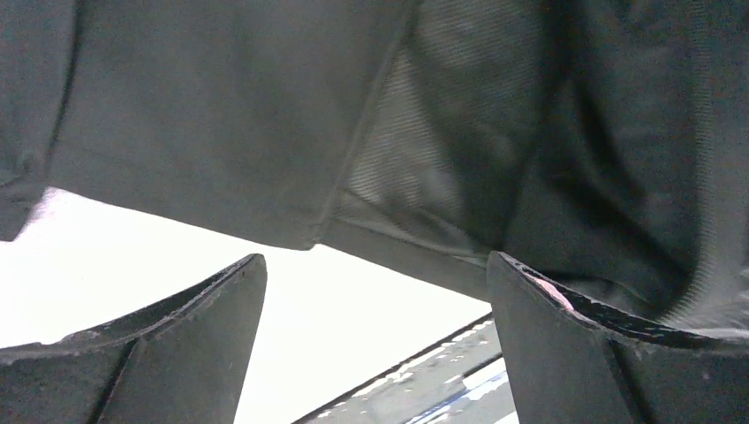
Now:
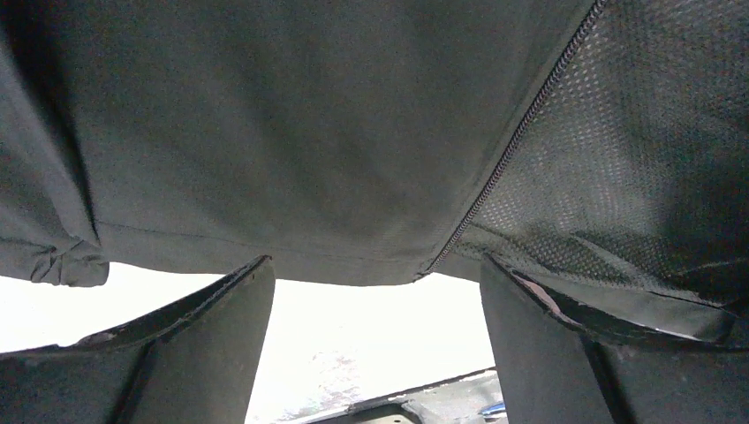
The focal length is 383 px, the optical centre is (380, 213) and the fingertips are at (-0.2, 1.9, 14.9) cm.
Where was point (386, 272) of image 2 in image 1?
[284, 230]
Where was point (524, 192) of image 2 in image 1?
[380, 166]
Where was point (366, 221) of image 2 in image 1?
[270, 171]
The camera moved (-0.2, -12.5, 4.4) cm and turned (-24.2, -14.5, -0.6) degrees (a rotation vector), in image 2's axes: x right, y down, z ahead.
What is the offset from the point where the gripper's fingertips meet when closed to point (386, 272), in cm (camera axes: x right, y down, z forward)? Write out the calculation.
In image 1: (284, 230)
Lens distortion: small
Corrected for the turn = (284, 230) rotated by (24.2, 14.5, 0.6) degrees = (382, 62)
Parallax in y = 62 - 272 = -210 px
Pixels from centre = 62 - 213 = -151 px
Depth = (focal length * move down - pixels from centre * move ahead) / parallax = (383 * (-12.5) - (-151) * 4.4) / (-210) = (-4787.5 - (-664.4)) / (-210) = -4123.1 / (-210) = 19.6 cm
Right of the camera = (x - centre x) * depth / focal length = (386 - 380) * 19.6 / 383 = 0.3 cm
Down from the camera = (y - centre y) * depth / focal length = (272 - 213) * 19.6 / 383 = 3.0 cm
From the fingertips = (right, down, depth) - fingertips = (0.3, 3.0, 19.6) - (-0.2, 1.9, 14.9) = (0.5, 1.1, 4.7) cm
Between the fingers? no
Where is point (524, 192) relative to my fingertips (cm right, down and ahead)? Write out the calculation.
In image 1: (380, 166)
Lens distortion: small
Corrected for the turn = (380, 166) rotated by (24.2, 14.5, 0.6) degrees = (491, -25)
Parallax in y = -25 - 192 = -217 px
Pixels from centre = -25 - 213 = -238 px
Depth = (focal length * move down - pixels from centre * move ahead) / parallax = (383 * (-12.5) - (-238) * 4.4) / (-217) = (-4787.5 - (-1047.2)) / (-217) = -3740.3 / (-217) = 17.2 cm
Right of the camera = (x - centre x) * depth / focal length = (524 - 380) * 17.2 / 383 = 6.5 cm
Down from the camera = (y - centre y) * depth / focal length = (192 - 213) * 17.2 / 383 = -0.9 cm
From the fingertips = (right, down, depth) - fingertips = (6.5, -0.9, 17.2) - (-0.2, 1.9, 14.9) = (6.7, -2.8, 2.3) cm
Between the fingers? no
